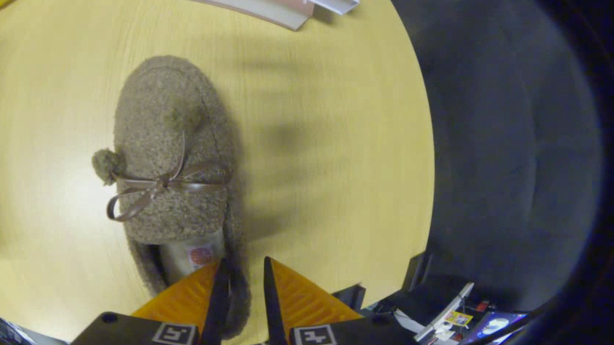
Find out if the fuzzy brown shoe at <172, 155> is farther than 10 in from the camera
no
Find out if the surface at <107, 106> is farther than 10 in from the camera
no
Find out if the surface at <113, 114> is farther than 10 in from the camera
no
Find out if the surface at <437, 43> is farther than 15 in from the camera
yes
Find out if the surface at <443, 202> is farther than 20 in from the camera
yes
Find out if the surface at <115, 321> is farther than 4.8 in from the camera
no
